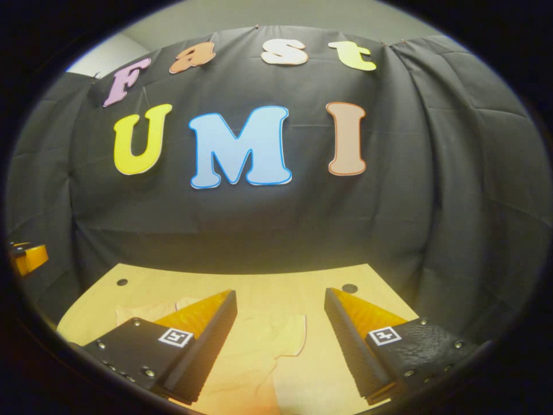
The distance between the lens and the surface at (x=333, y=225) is 65.2 cm.
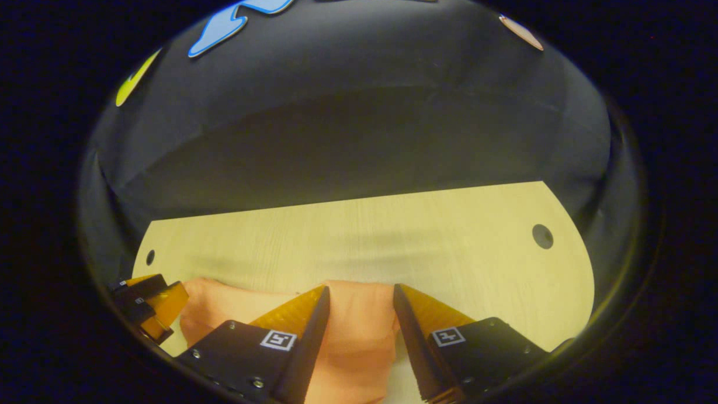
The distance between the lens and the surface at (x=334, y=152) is 25.1 cm.
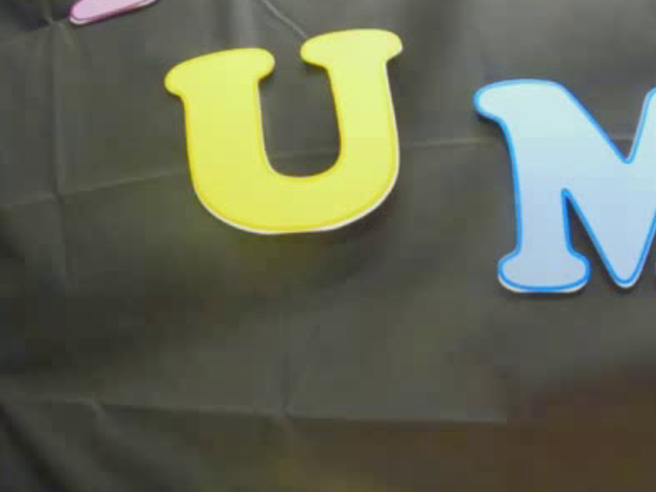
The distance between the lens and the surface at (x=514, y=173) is 75.2 cm.
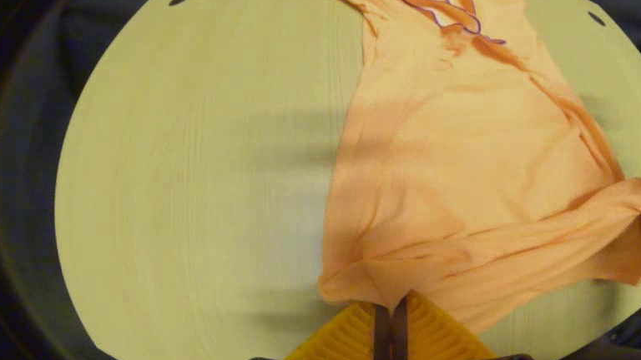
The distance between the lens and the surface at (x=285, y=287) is 20.2 cm.
